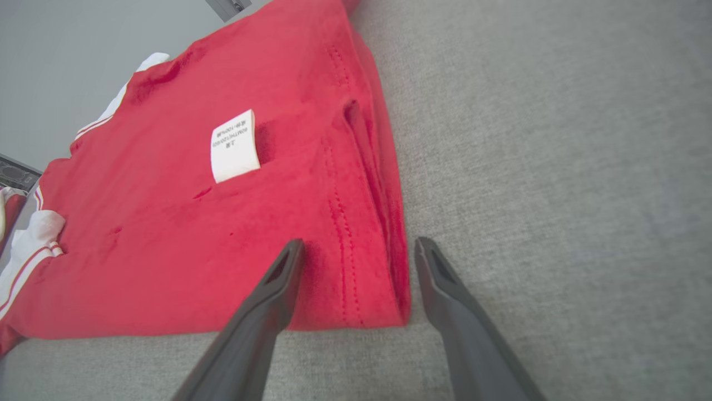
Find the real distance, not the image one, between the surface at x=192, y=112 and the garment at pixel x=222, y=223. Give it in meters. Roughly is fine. The surface at x=192, y=112 and the garment at pixel x=222, y=223 sit about 0.12 metres from each other.
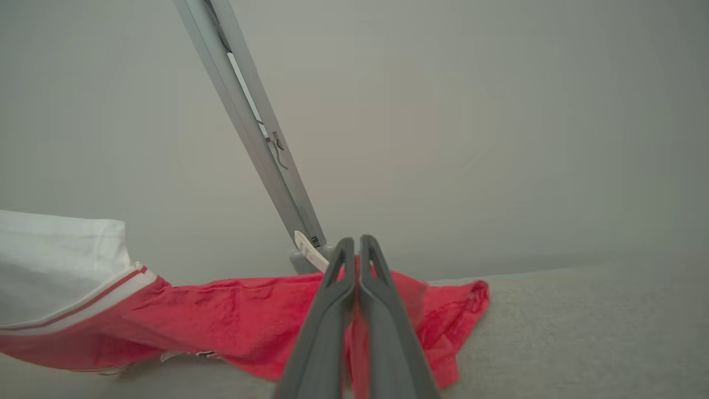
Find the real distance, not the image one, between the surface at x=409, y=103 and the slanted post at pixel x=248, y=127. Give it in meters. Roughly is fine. The surface at x=409, y=103 and the slanted post at pixel x=248, y=127 sit about 0.27 metres from each other.
